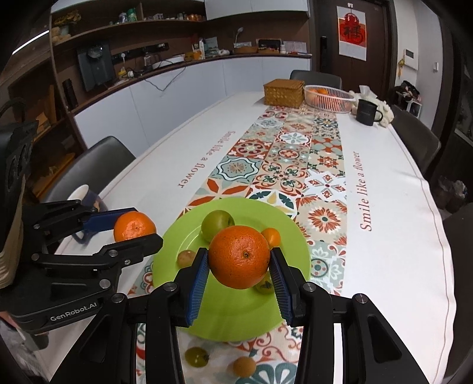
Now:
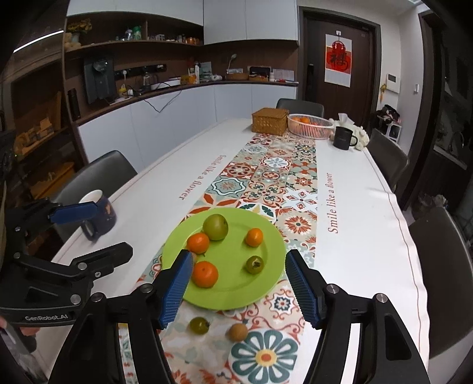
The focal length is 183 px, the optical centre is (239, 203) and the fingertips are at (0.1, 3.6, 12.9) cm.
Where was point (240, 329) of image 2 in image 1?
[246, 364]
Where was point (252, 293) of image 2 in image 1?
[264, 320]
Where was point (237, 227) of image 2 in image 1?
[247, 225]
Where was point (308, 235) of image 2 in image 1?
[337, 234]
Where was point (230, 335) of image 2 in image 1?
[233, 369]
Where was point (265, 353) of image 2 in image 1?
out of view
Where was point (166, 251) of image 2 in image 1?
[157, 259]
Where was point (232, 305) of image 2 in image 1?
[237, 334]
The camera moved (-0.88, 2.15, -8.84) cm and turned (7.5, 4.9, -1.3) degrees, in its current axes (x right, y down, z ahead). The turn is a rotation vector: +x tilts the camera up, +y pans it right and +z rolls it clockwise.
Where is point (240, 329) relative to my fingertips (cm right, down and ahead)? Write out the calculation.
Match in image 1: (246, 364)
Lens distortion: too large to triangulate
Depth by eye ≈ 19.9 cm
Right of the camera ≈ 0.2 cm
Down from the camera ≈ 16.6 cm
From the fingertips = (right, down, depth) - fingertips = (0.2, 16.6, 19.9) - (0.1, 3.6, 12.9) = (0.1, 13.0, 7.0) cm
Is that point where the fingertips would close? no
